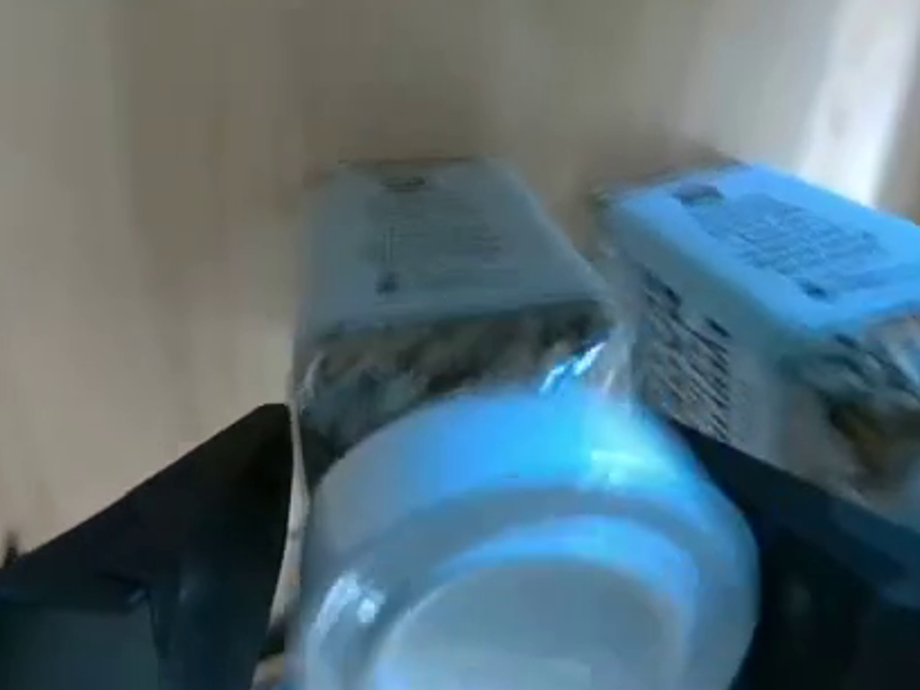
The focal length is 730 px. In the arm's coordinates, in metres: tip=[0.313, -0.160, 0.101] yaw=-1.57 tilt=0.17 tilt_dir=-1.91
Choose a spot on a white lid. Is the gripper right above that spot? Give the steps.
White lid: pixel (533, 551)
Spot straight below the gripper: (459, 432)
Gap right in the image ≈ -0.004 m
Gap up in the image ≈ 0.016 m, after correcting for the viewing angle (in raw pixels, the point is below the landing spot)
Image right, in the arm's axes = (cos(yaw), sin(yaw)) = (cos(-1.57), sin(-1.57)) = (0.001, -1.000)
Image up, in the arm's axes = (-sin(yaw), cos(yaw)) = (1.000, 0.001)
Move = gap right · image right + gap up · image up = -0.004 · (0.001, -1.000) + 0.016 · (1.000, 0.001) = (0.016, 0.004) m
New position = tip + move = (0.313, -0.160) + (0.016, 0.004) = (0.329, -0.156) m
Length of the move = √(0.016² + 0.004²) = 0.016 m
Lined up (within 0.02 m)? 0.016 < 0.02, so yes
